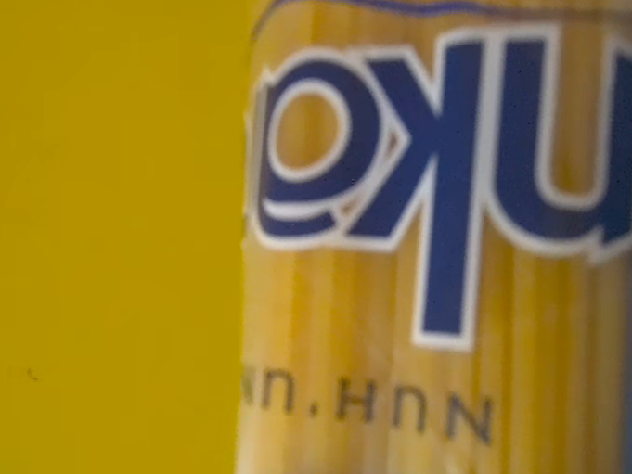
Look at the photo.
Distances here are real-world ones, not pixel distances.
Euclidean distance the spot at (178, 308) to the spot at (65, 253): 3.6 cm
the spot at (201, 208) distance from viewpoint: 21.2 cm
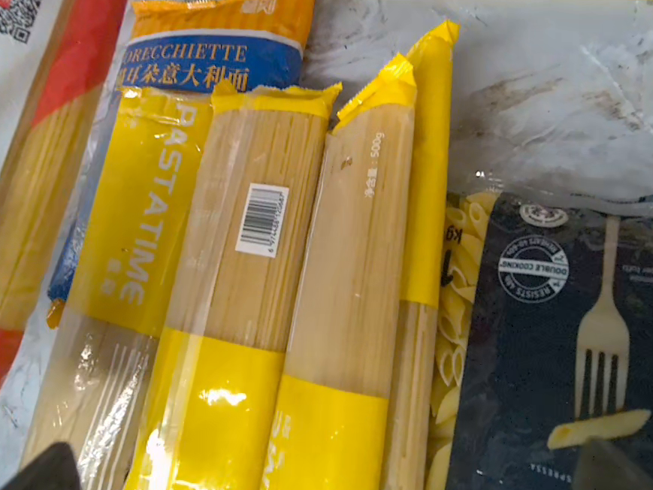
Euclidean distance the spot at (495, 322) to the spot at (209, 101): 23.0 cm
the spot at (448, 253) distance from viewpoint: 26.0 cm
